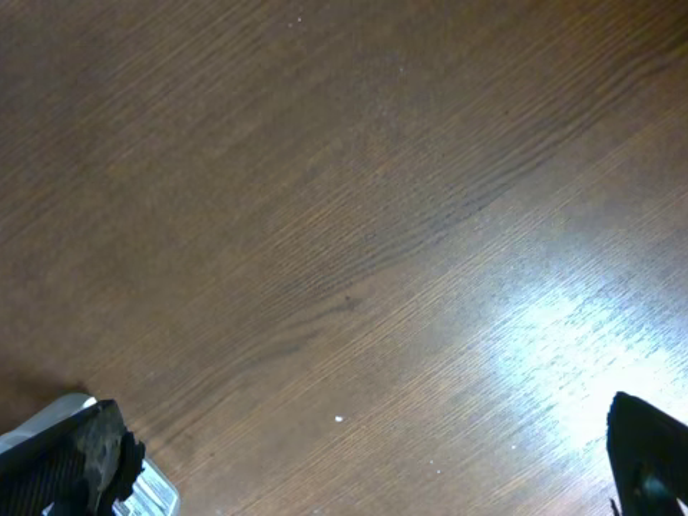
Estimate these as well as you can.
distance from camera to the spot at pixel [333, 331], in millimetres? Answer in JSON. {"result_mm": 323}
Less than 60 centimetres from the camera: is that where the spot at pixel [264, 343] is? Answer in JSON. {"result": true}
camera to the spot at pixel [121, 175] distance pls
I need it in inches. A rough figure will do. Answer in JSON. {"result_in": 12}
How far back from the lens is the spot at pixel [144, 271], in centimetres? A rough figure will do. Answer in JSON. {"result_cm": 31}
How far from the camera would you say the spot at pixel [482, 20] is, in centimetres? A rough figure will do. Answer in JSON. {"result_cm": 30}
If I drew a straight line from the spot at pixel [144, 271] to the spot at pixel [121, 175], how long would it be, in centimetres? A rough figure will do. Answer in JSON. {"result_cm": 6}
